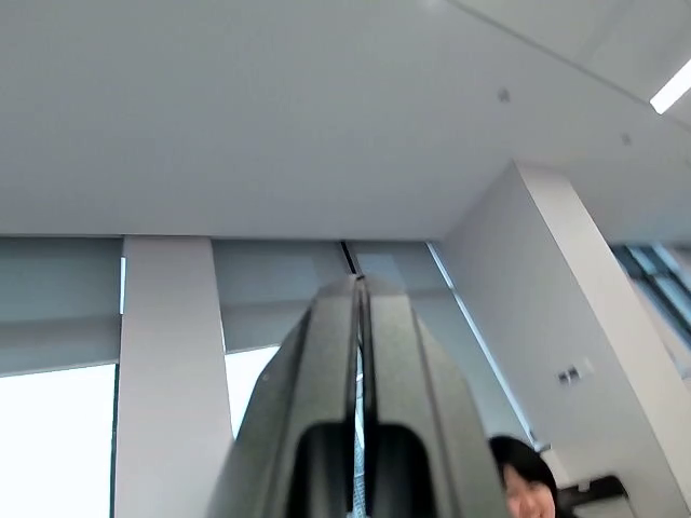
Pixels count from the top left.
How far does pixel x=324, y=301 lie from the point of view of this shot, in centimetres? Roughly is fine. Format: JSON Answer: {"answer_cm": 8}
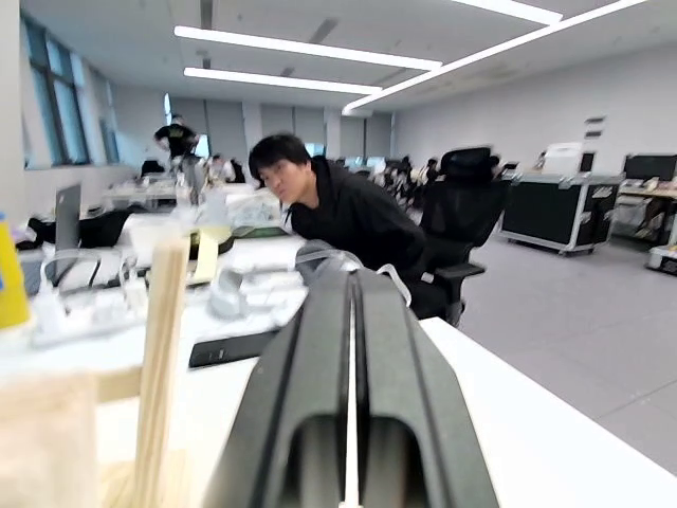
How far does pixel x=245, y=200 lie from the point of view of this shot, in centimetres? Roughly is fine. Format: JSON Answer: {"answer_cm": 156}
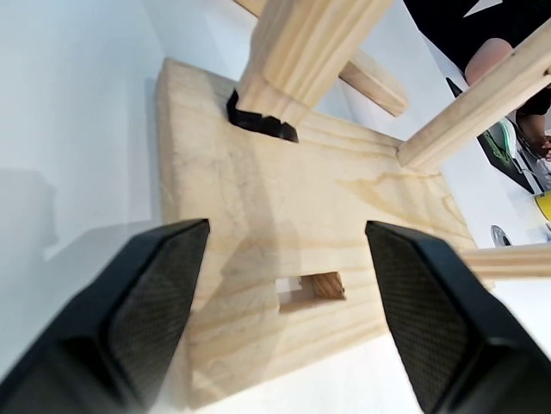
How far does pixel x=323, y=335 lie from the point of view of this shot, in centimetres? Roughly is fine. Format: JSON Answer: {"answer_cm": 11}
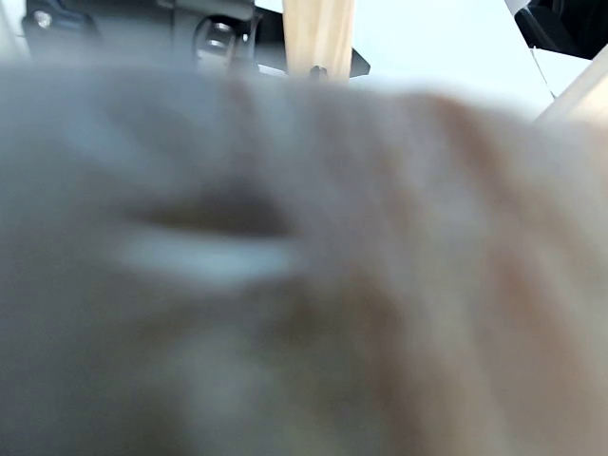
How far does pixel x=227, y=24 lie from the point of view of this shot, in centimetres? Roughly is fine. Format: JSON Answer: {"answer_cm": 10}
